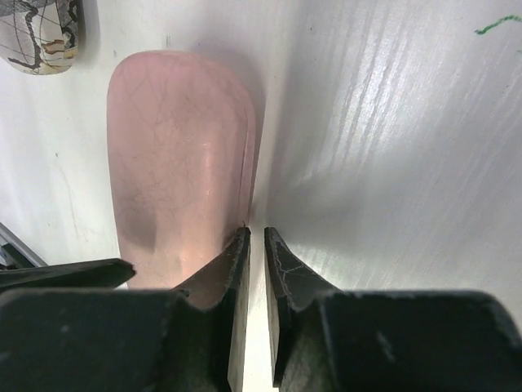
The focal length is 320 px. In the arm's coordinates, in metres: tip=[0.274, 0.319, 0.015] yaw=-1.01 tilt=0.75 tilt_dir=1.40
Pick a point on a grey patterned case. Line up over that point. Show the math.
Grey patterned case: at (38, 28)
Spot straight below the gripper: (262, 229)
Gap right in the picture ~ -0.110 m
Gap up in the picture ~ 0.088 m
Picture right, in the arm's axes = (cos(yaw), sin(yaw)) = (cos(-1.01), sin(-1.01)) = (0.532, -0.847)
Picture up, in the arm's axes = (-sin(yaw), cos(yaw)) = (0.847, 0.532)
Move = gap right * picture right + gap up * picture up = -0.110 * (0.532, -0.847) + 0.088 * (0.847, 0.532) = (0.016, 0.140) m
Target = tip + move = (0.274, 0.319) + (0.016, 0.140) = (0.290, 0.459) m
Length of the move = sqrt(0.016**2 + 0.140**2) = 0.141 m
Lined up to begin with (within 0.02 m)? 0.141 >= 0.02, so no
